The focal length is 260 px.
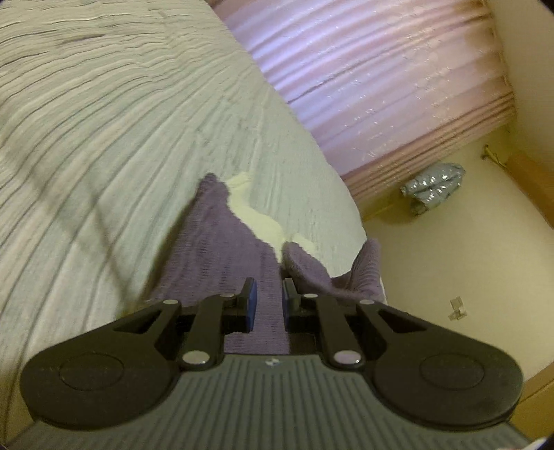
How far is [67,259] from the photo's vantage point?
0.126 m

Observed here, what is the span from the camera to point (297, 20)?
1.336 meters

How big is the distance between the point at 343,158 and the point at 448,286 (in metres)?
1.316

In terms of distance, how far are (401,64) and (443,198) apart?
1179mm

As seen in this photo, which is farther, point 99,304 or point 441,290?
point 441,290

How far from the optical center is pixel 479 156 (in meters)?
1.930

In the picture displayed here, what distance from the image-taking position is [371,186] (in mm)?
2085

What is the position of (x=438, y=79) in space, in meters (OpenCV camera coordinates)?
(1.302, -1.118, 1.477)

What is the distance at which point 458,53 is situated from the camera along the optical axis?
50.78 inches

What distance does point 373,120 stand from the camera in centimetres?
175.8

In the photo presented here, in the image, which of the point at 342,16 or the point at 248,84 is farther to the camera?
the point at 342,16

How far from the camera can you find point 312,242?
1.963 feet

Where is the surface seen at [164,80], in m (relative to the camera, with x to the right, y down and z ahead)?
(-0.175, -0.232, 0.353)

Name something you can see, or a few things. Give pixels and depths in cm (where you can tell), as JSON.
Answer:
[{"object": "bed", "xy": [104, 145]}, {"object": "pink curtain", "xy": [381, 87], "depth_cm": 159.1}, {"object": "purple knitted garment", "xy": [222, 249]}]

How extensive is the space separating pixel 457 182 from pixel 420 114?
70.5cm

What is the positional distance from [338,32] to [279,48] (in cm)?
43.2

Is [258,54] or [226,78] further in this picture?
[258,54]

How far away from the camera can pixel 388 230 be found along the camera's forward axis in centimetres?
213.5
